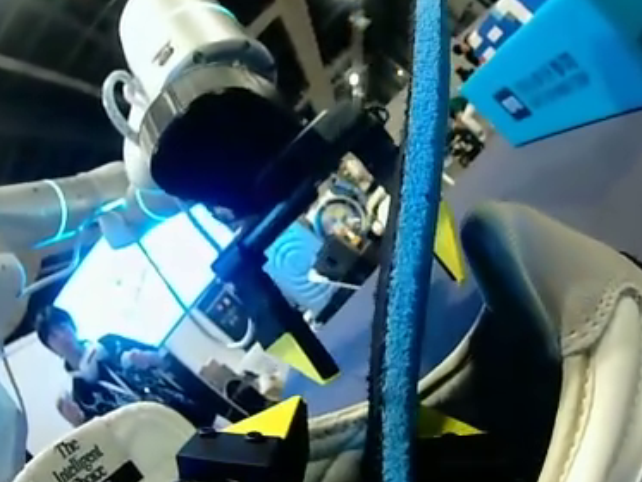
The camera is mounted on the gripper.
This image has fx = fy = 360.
How far into the scene is pixel column 104, row 135, counting from the camera, in centimetres? 506.2
For this image, determine the depth of pixel column 382, row 78. In centimetres, please. 692.2
How much distance separates the camera from pixel column 543, row 107, in centimetres? 39.7
